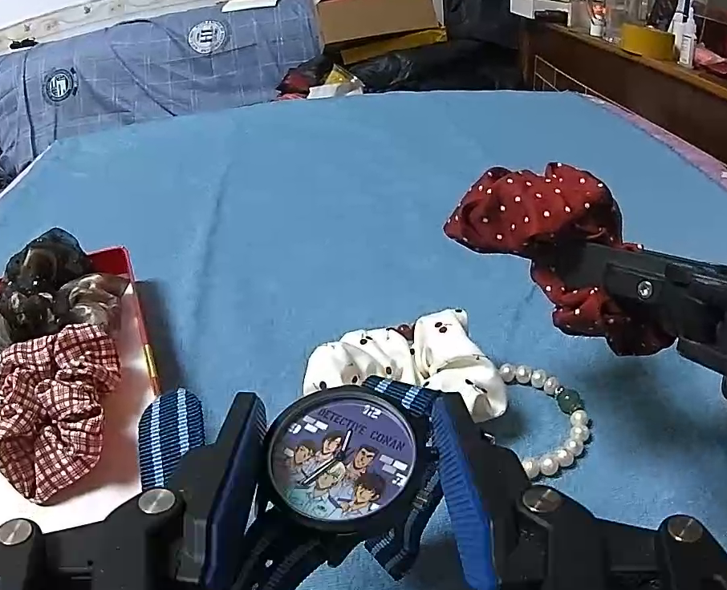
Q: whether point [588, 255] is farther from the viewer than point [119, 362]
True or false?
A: false
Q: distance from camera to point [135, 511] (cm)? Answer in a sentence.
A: Point [135, 511] has a depth from the camera of 7.3 cm.
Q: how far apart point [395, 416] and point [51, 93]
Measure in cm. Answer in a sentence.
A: The 3D distance between point [395, 416] and point [51, 93] comes to 187.4 cm.
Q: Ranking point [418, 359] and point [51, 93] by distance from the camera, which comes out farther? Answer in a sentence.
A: When point [418, 359] and point [51, 93] are compared by camera distance, the farther is point [51, 93].
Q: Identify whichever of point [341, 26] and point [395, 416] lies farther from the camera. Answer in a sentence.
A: Of point [341, 26] and point [395, 416], the more distant from the viewpoint is point [341, 26].
